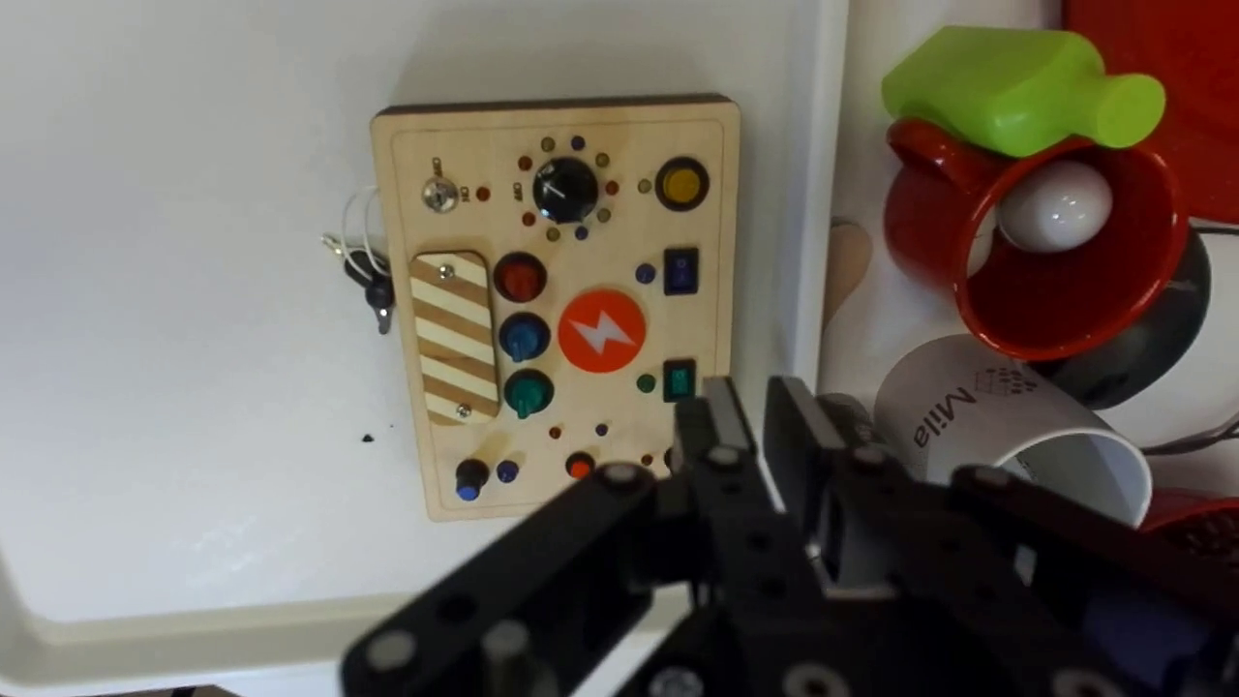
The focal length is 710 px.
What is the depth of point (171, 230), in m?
0.311
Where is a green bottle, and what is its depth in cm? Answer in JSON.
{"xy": [997, 92], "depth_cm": 24.7}
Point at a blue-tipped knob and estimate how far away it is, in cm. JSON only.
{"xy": [470, 481], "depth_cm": 33.1}
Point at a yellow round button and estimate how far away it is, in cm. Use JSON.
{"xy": [681, 184], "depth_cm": 29.7}
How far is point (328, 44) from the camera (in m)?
0.289
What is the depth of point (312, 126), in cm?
30.0
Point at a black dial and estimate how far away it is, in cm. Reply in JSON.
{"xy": [564, 189], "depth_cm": 28.5}
